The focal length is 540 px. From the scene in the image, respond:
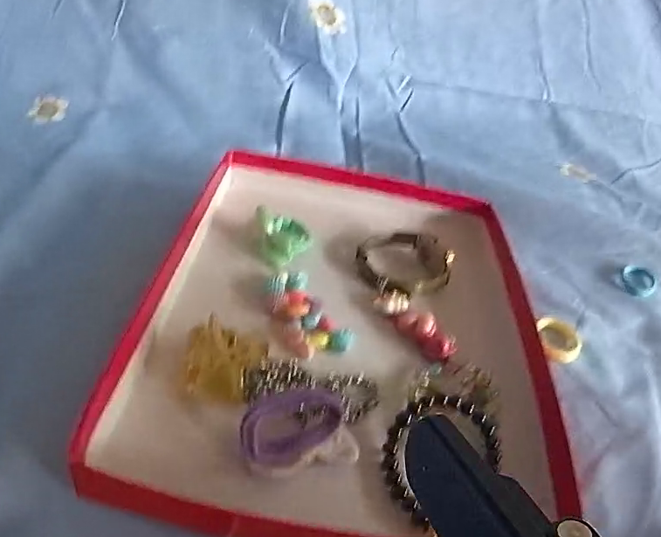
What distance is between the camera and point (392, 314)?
1.039 feet

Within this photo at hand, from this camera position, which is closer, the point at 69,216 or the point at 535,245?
the point at 69,216

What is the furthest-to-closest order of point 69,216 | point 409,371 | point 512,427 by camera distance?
point 69,216
point 409,371
point 512,427

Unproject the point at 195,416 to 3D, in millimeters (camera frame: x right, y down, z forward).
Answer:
(-58, 67, 229)

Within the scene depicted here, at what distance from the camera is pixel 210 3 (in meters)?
0.535

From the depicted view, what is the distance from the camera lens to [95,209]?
0.380 meters

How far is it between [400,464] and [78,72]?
52.9 cm

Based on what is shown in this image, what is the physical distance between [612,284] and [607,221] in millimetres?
83

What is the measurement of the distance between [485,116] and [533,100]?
0.078 m

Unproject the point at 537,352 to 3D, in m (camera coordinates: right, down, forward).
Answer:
(0.117, 0.044, 0.281)

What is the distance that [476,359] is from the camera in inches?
11.62

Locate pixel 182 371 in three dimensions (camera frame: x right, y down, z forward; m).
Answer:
(-0.070, 0.050, 0.248)

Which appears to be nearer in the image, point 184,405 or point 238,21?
point 184,405

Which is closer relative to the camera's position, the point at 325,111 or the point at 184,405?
the point at 184,405

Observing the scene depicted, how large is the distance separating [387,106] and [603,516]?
467 mm

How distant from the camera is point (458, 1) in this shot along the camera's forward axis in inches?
23.42

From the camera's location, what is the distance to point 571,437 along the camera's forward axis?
257mm

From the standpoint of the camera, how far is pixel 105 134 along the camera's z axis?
1.598ft

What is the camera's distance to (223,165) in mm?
379

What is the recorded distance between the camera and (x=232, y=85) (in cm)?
54.3

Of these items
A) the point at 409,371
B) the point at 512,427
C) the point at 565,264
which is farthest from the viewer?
the point at 565,264

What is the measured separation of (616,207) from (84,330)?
0.492 m

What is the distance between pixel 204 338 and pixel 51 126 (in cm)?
37.5
